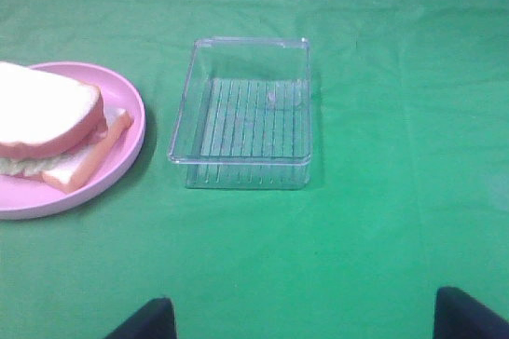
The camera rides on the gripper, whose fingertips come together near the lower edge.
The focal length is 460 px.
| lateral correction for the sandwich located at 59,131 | left |
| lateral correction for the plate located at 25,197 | left |
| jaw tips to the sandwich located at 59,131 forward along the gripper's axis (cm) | 34 |
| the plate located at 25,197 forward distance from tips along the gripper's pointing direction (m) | 0.32 |
